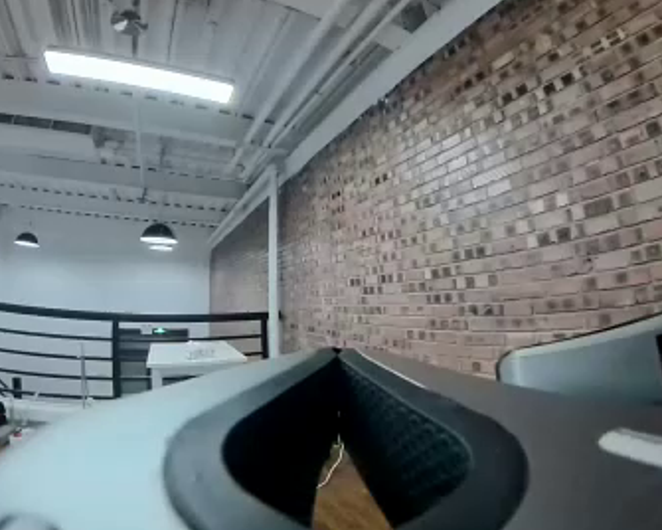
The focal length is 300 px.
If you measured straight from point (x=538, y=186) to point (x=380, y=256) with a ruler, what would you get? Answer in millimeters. ~988 mm
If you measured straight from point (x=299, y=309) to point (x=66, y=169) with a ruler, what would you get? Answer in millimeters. ~3970 mm
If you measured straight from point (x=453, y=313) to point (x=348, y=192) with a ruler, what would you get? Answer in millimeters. ~1158 mm
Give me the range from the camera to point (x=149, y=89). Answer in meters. 2.273 m.
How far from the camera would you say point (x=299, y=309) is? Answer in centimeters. Roughly 282.0 cm from the viewpoint.
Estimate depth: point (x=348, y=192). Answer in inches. Maybe 82.8 in.
